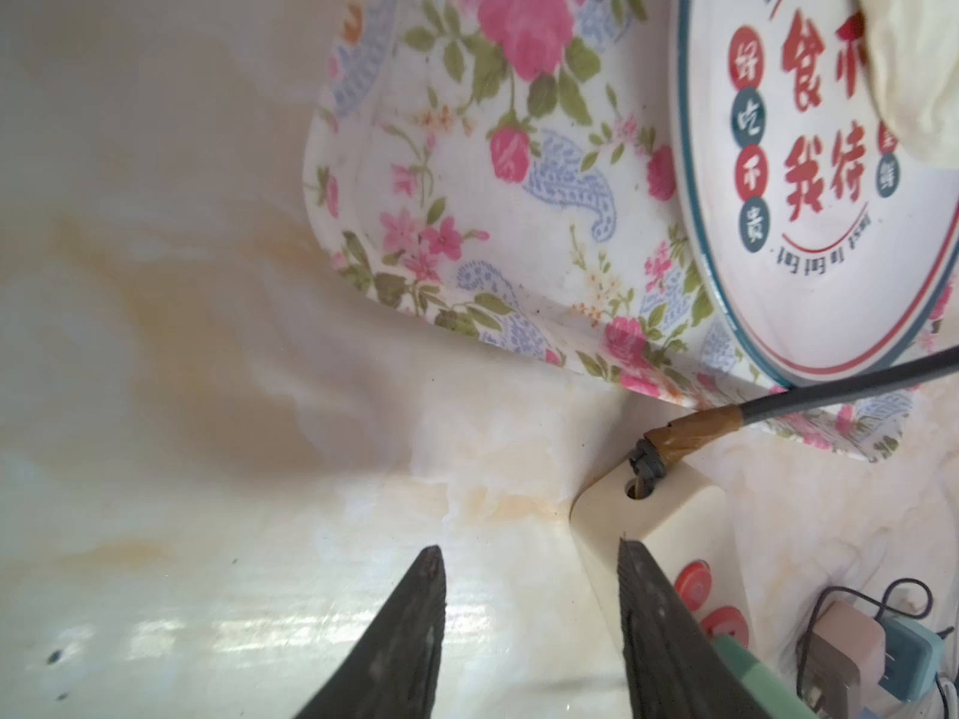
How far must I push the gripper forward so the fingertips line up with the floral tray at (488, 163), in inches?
about 2.1 in

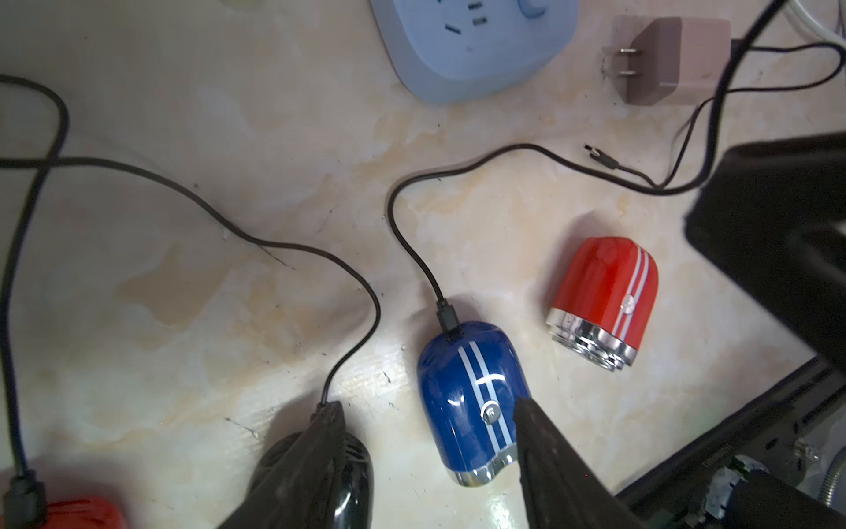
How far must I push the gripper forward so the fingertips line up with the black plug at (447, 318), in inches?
about 2.3 in

